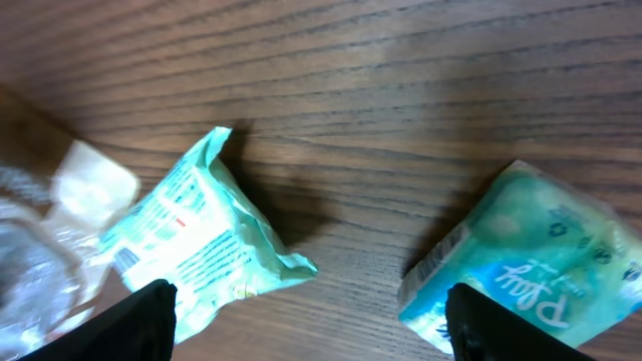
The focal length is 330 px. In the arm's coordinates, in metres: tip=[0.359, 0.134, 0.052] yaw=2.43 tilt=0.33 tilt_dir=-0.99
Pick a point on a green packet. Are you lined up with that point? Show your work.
Green packet: pixel (543, 249)
Spot straight below the gripper: (358, 214)
Gap right in the picture ≈ 0.065 m
Gap up in the picture ≈ 0.009 m (as if seen from straight overhead; perspective puts the point's pixel below the landing spot)
Picture right, in the arm's axes = (cos(yaw), sin(yaw)) = (cos(2.43), sin(2.43)) = (-0.757, 0.653)
Picture up, in the arm's axes = (-sin(yaw), cos(yaw)) = (-0.653, -0.757)
Move = gap right × picture right + gap up × picture up = 0.065 × (-0.757, 0.653) + 0.009 × (-0.653, -0.757) = (-0.055, 0.036) m
Target = tip + move = (0.359, 0.134) + (-0.055, 0.036) = (0.304, 0.170) m
Distance to move = √((-0.055)² + 0.036²) = 0.066 m
Lined up (within 0.02 m)? 0.066 ≥ 0.02, so no
